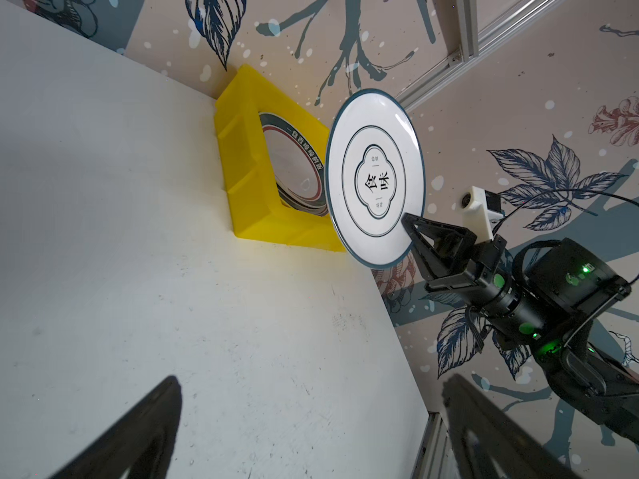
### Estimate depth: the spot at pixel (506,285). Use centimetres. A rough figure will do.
Estimated at 32 centimetres.

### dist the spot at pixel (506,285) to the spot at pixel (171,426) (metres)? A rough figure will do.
The distance is about 0.35 metres.

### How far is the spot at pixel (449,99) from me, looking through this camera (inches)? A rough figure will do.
The depth is 26 inches.

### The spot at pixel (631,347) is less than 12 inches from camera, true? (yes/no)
no

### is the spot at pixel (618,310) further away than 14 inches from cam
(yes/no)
yes

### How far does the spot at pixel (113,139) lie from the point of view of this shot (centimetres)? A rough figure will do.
The depth is 29 centimetres.

